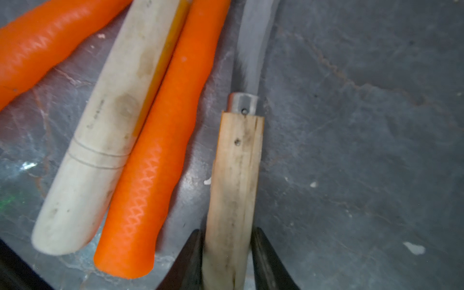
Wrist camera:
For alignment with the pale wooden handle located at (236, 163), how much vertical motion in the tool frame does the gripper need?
1.9in up
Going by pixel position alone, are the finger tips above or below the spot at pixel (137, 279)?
above
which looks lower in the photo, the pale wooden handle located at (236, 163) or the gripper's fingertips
the gripper's fingertips
